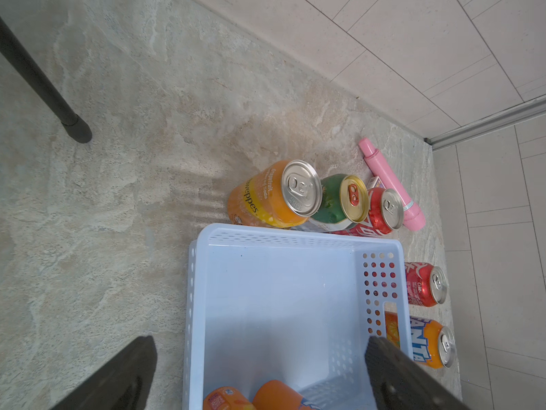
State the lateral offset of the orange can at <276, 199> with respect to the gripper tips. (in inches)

Right 0.5 inches.

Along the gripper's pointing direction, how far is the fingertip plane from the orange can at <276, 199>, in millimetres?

134 millimetres.

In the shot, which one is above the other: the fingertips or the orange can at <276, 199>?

The orange can at <276, 199>.

